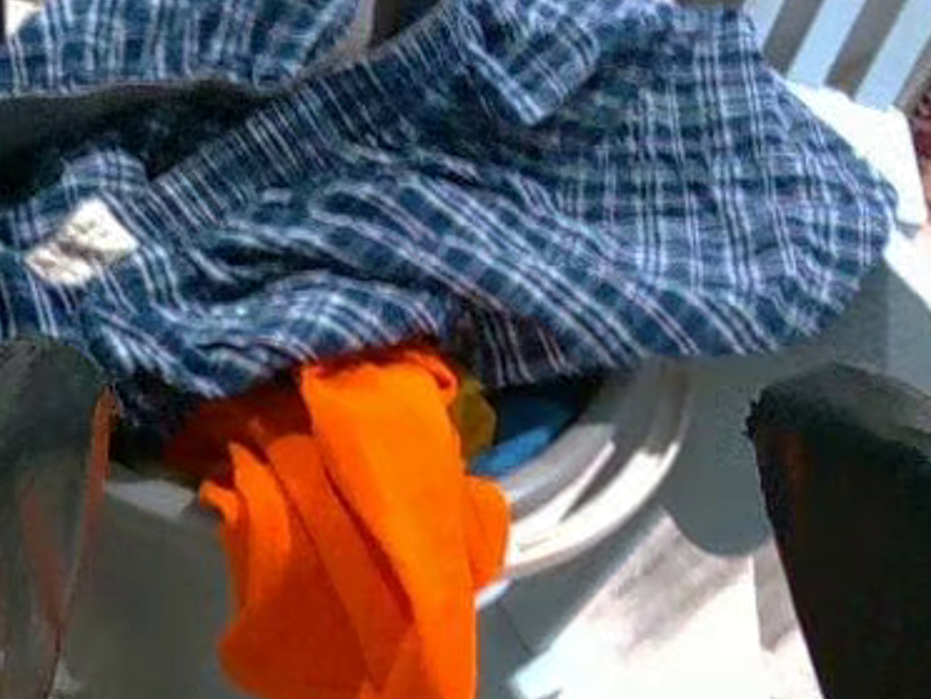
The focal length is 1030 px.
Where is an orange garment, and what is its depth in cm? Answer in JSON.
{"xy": [356, 539], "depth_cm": 33.5}
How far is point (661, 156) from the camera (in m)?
0.51
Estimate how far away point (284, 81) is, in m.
0.41
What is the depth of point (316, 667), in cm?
35.2
